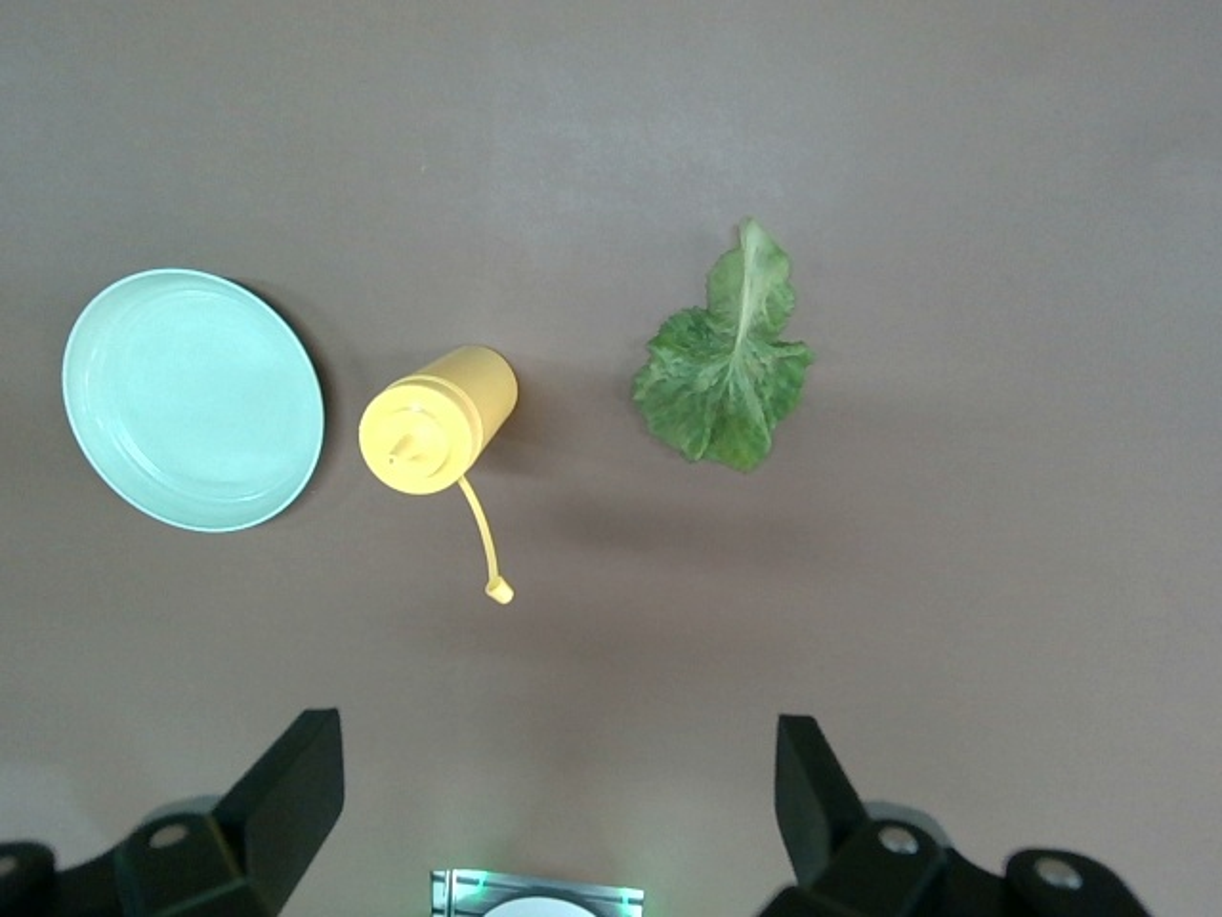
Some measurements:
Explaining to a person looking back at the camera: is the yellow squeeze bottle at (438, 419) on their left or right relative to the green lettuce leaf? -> right
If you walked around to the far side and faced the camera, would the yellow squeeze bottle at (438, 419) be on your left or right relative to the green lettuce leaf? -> right
